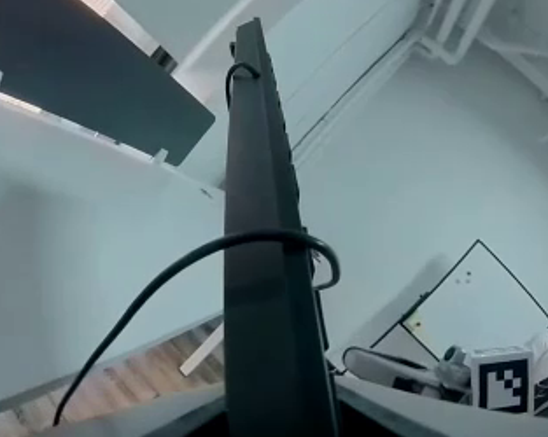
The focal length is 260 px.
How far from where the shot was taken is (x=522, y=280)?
68.47 inches

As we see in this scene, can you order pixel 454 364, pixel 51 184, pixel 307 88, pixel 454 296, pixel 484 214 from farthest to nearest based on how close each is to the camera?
pixel 484 214 → pixel 454 296 → pixel 307 88 → pixel 51 184 → pixel 454 364

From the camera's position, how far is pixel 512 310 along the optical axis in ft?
4.948

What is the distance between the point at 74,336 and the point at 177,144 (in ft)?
2.566

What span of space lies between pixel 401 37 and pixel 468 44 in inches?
20.21

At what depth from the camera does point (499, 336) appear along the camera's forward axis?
1513 mm

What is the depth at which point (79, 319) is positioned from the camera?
210 millimetres

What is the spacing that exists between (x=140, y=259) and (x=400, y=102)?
2.358 m

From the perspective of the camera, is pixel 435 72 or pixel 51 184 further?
pixel 435 72

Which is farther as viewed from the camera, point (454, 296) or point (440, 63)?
point (440, 63)

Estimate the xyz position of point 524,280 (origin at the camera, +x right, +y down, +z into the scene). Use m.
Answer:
(2.197, 0.485, 1.734)

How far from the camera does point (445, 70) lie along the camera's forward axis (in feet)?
6.481

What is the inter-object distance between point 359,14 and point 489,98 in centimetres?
160.1

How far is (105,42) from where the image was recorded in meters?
0.468

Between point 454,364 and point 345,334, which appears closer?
point 454,364

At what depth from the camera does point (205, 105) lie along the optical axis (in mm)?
944

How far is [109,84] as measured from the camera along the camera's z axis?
544 mm

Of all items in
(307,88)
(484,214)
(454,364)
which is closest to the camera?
(454,364)

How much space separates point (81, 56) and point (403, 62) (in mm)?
2390

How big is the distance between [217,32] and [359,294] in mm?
2008

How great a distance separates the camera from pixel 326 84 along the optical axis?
155.4 cm

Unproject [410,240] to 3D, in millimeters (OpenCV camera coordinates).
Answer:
(1115, 162, 2001)

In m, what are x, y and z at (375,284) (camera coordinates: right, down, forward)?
(0.842, 0.534, 2.048)
